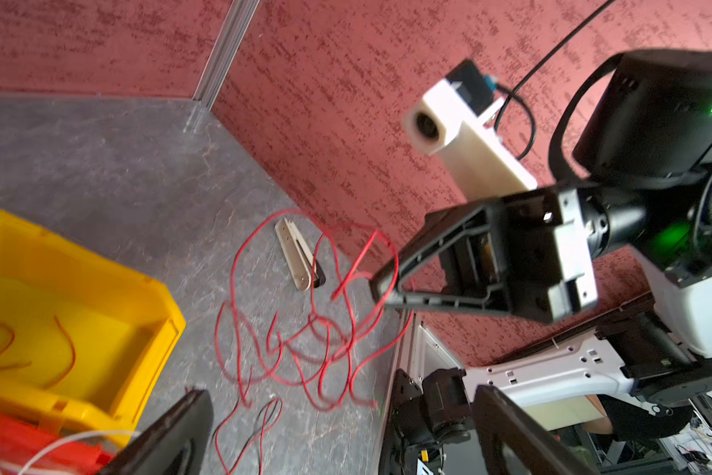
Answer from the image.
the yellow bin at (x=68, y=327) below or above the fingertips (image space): above
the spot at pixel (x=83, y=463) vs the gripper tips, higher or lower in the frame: lower
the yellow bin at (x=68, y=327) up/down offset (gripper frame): down by 10.9 centimeters
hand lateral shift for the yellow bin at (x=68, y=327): left by 27.8 centimeters
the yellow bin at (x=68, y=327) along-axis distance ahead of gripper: 15.2 centimeters
